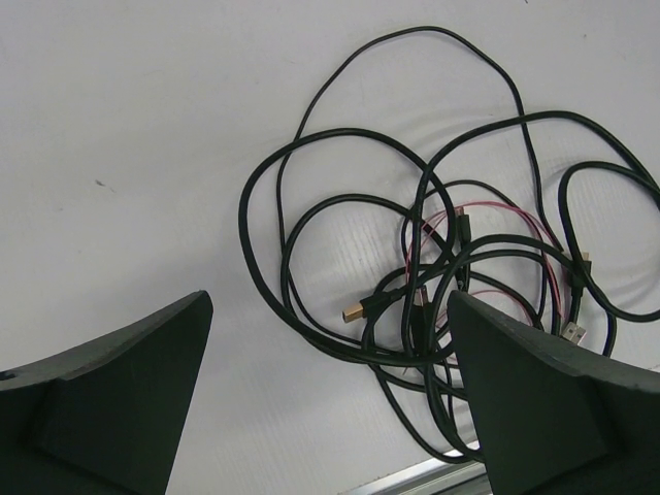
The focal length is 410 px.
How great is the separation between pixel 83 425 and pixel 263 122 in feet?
0.86

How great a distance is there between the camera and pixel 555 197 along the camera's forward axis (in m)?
0.30

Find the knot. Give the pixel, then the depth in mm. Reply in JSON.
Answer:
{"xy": [418, 309], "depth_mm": 273}

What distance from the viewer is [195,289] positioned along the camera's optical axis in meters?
0.30

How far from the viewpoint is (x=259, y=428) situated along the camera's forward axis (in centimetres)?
30.0

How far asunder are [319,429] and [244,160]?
208 mm

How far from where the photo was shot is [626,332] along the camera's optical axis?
0.30 meters

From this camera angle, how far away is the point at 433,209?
303mm

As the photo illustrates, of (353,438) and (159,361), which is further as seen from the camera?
(353,438)

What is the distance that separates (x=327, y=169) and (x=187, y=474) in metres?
0.25

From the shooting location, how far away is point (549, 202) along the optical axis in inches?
11.96

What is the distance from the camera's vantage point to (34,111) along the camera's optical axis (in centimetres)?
30.0

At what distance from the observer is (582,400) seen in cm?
6.9

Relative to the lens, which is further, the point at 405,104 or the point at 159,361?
the point at 405,104

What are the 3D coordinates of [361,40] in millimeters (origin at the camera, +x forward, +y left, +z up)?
(305, -33, 165)

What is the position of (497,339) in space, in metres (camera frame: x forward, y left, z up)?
(0.104, -0.047, -0.022)

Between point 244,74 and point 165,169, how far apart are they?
9.3 cm

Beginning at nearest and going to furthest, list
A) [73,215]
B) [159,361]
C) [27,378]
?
1. [27,378]
2. [159,361]
3. [73,215]

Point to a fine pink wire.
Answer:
(494, 204)
